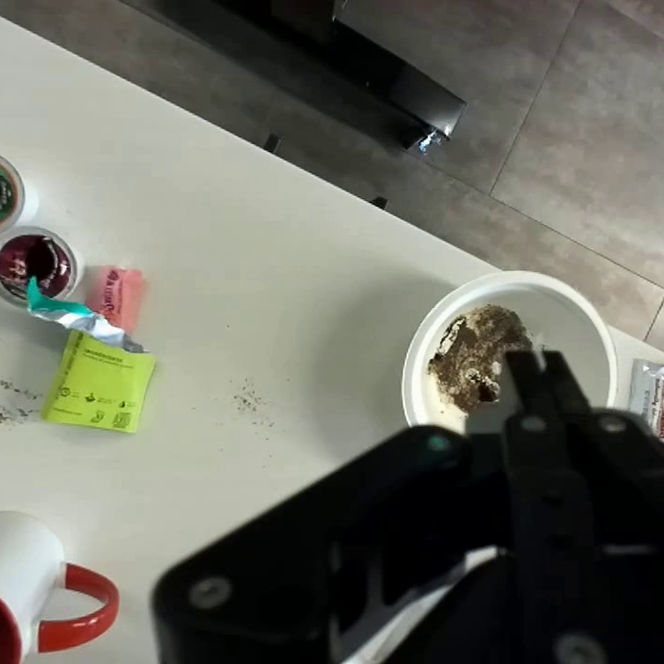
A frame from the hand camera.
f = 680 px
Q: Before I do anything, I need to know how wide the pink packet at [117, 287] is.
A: 34 mm.
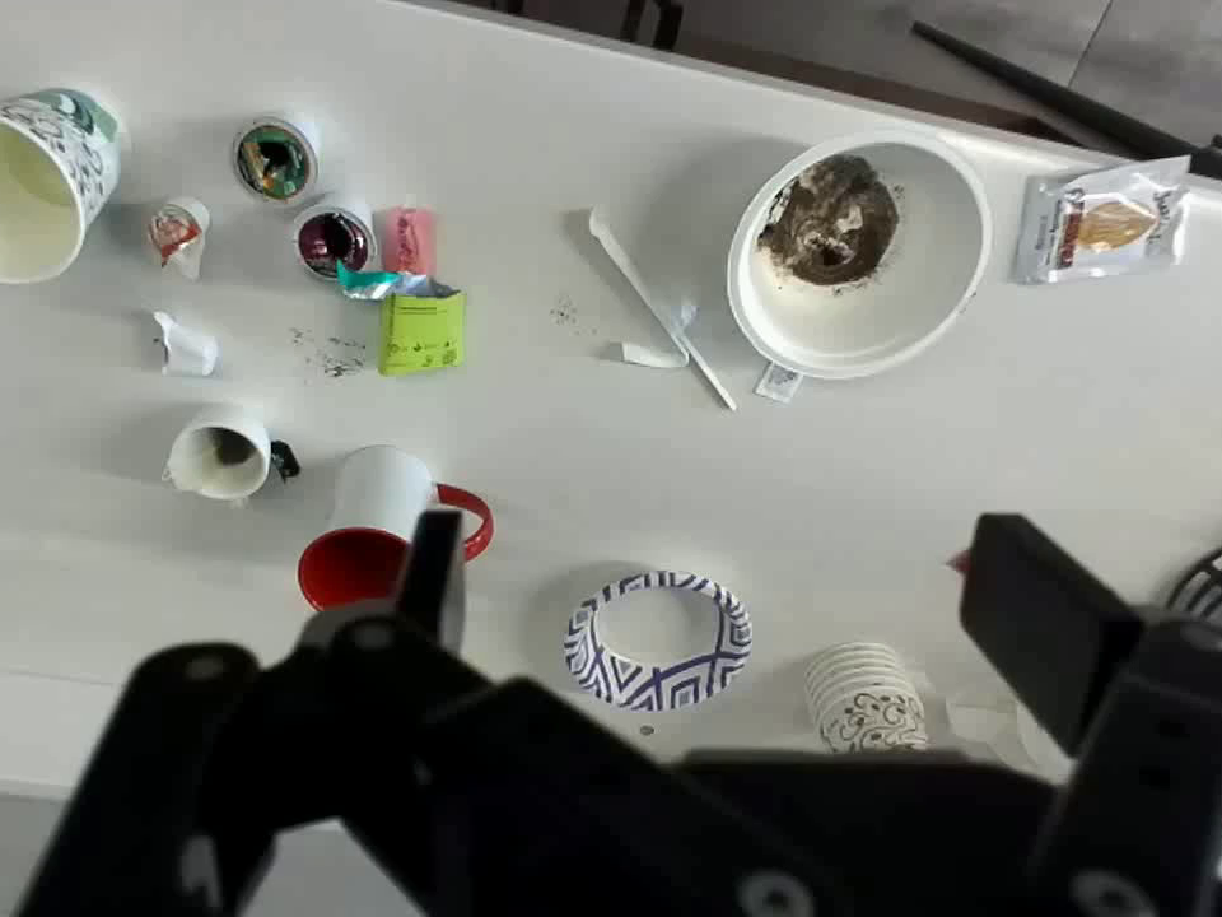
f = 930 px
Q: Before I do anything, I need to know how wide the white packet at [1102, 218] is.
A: 68 mm.
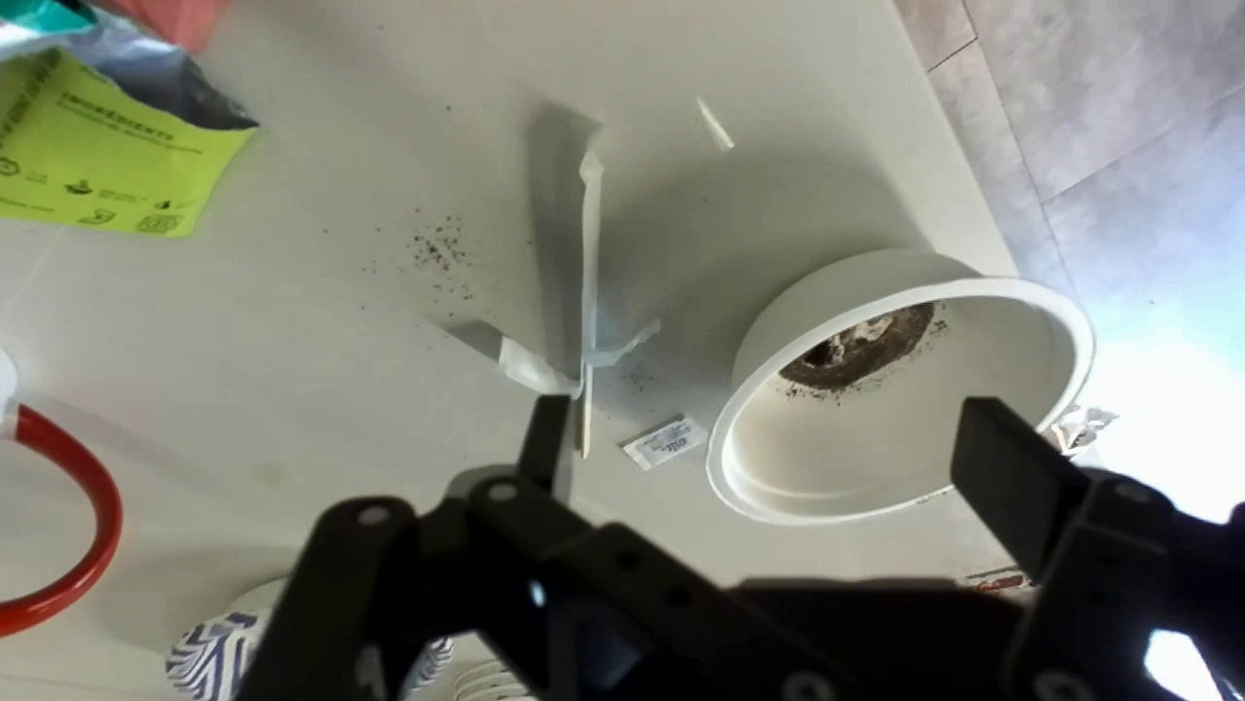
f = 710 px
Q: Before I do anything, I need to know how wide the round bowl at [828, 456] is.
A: 137 mm.
